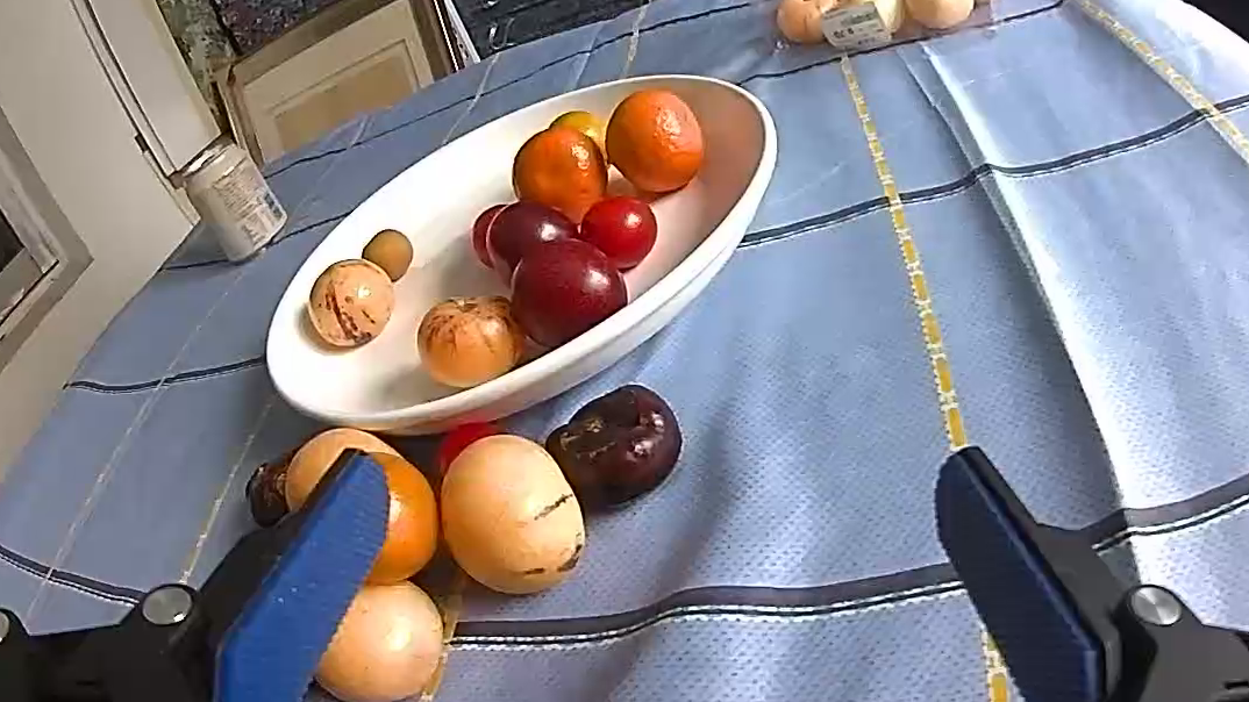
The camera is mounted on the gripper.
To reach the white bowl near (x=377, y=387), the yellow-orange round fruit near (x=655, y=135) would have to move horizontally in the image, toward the left.
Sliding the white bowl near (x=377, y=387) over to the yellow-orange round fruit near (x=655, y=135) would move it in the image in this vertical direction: up.
